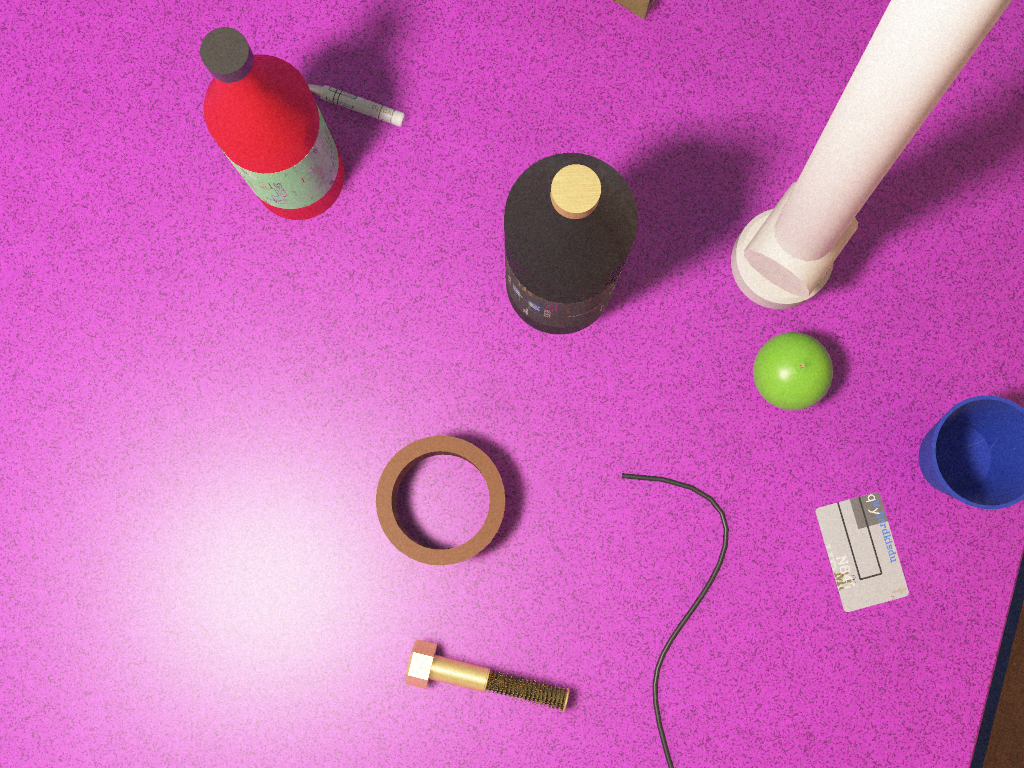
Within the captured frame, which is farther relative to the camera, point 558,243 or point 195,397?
point 195,397

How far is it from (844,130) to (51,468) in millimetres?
696

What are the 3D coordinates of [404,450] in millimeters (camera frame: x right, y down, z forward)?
(-83, 52, 1093)

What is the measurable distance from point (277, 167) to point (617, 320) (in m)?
0.312

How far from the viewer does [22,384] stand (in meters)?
1.147

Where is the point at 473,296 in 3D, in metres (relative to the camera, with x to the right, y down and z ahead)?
(-0.032, -0.072, 1.154)

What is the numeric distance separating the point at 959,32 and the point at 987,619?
2.118ft

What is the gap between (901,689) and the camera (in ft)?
3.675

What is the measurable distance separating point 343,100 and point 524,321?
236 millimetres

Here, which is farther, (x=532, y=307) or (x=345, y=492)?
(x=345, y=492)

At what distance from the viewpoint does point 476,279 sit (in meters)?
1.156

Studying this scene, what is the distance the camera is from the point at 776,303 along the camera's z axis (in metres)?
1.125

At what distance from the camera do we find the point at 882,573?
3.704ft

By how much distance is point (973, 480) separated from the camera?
113.4 cm

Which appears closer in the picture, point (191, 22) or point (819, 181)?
point (819, 181)

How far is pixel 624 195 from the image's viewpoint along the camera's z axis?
0.911m

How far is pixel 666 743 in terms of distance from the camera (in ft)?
3.649

